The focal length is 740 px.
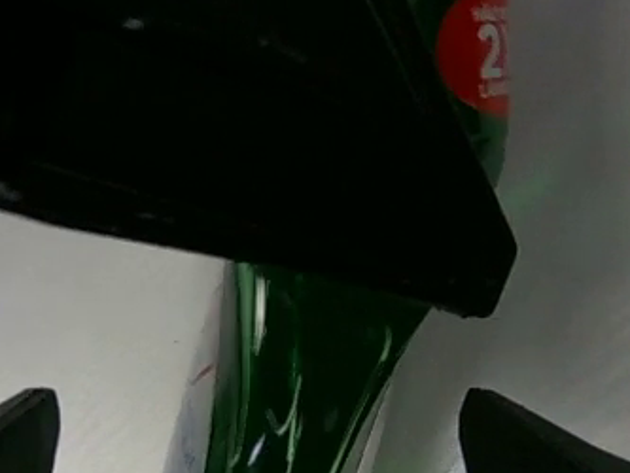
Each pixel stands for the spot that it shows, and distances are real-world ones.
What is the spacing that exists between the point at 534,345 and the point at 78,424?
14.7 cm

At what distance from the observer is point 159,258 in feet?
0.721

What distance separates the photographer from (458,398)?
0.192m

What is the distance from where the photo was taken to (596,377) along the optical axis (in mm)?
180

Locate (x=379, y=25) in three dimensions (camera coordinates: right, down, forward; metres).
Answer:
(0.008, -0.026, 0.094)

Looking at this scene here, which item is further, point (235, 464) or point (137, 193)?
point (235, 464)

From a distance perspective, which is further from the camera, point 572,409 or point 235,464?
point 572,409

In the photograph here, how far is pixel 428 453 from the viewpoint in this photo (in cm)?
19.7

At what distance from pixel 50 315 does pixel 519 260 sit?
14.7 cm

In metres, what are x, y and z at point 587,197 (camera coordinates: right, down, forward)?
(0.063, -0.009, 0.178)

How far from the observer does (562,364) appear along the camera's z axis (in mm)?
183

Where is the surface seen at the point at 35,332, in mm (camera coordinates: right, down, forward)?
(-93, 32, 239)

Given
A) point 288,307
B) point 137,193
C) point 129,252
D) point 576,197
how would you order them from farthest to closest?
point 129,252 → point 576,197 → point 288,307 → point 137,193

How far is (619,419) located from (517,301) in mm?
37

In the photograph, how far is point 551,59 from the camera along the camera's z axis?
0.586ft

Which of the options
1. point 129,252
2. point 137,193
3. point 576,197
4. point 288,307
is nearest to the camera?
point 137,193

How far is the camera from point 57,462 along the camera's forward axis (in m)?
0.241

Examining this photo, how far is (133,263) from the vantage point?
0.223 meters

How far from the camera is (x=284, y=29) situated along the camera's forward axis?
0.090 metres

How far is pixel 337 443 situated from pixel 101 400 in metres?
0.129

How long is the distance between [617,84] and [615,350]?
61mm

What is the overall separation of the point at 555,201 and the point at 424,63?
9.5 centimetres
